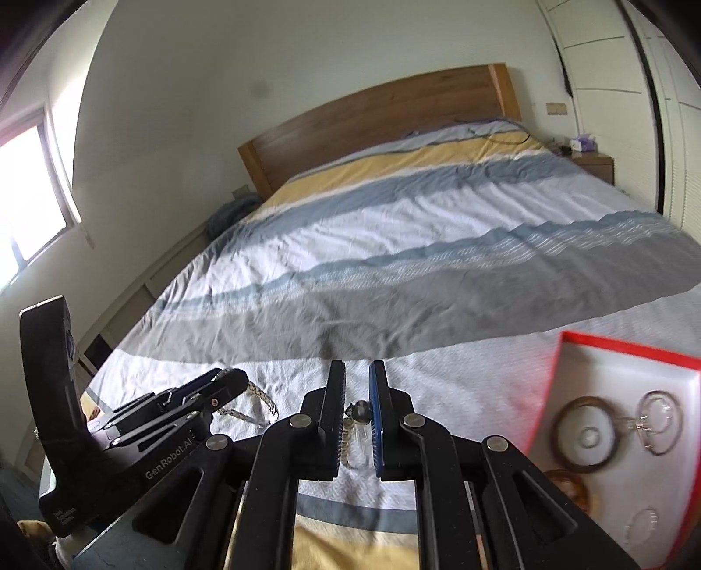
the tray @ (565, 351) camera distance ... 20.9 centimetres
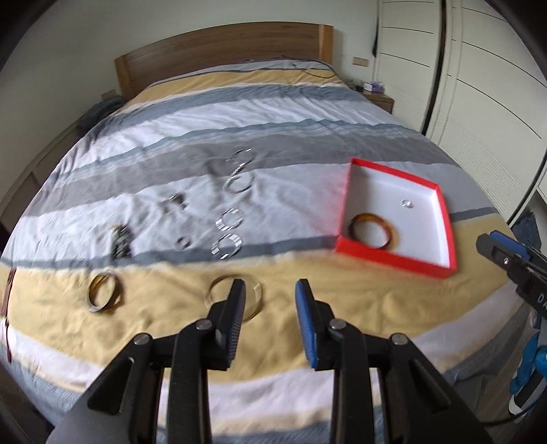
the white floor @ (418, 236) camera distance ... 30.6 centimetres
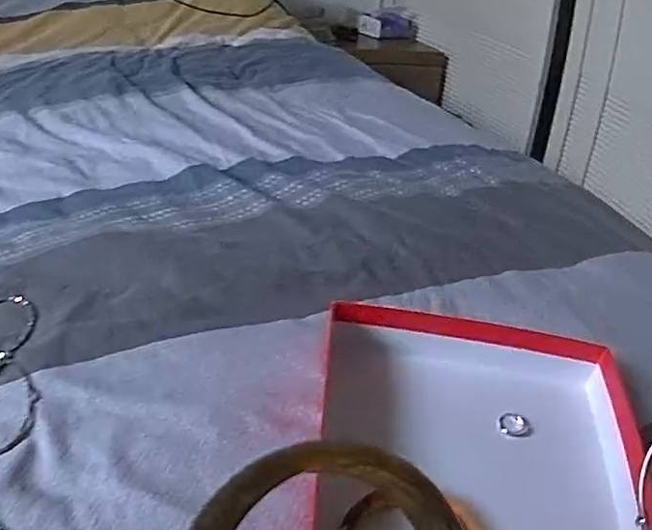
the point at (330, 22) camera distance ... 192.6 centimetres
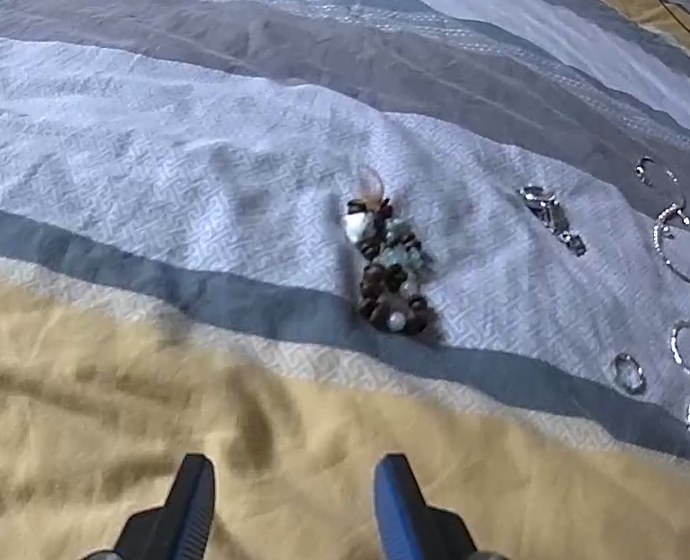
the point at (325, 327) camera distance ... 20.5 centimetres
